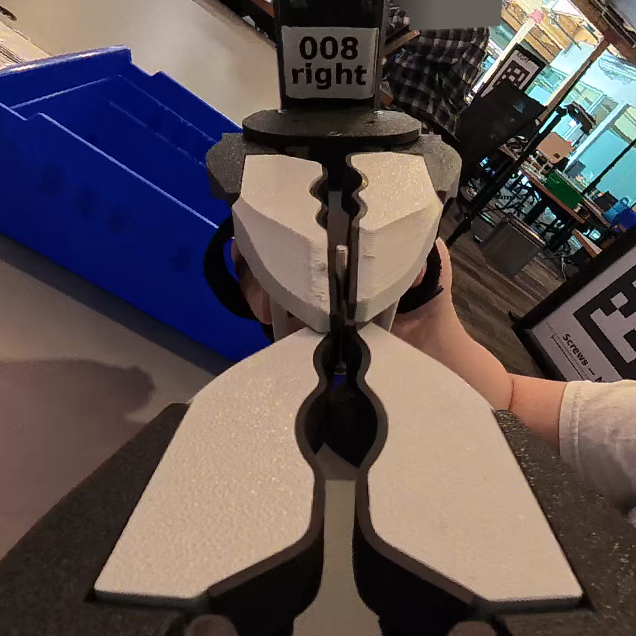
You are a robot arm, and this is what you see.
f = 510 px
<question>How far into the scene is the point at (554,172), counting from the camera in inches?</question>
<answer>About 179.1 inches from the camera.</answer>
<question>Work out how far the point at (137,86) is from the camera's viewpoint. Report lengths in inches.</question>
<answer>The camera is 19.8 inches from the point at (137,86).</answer>
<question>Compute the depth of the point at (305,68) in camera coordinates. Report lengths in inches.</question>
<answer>Approximately 8.8 inches.</answer>
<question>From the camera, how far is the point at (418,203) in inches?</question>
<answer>Estimated at 5.8 inches.</answer>
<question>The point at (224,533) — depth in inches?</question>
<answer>Its depth is about 2.7 inches.</answer>
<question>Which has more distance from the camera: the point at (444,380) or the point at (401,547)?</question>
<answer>I'd go with the point at (444,380).</answer>
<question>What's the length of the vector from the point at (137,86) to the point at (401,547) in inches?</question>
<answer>It comes to 20.8 inches.</answer>
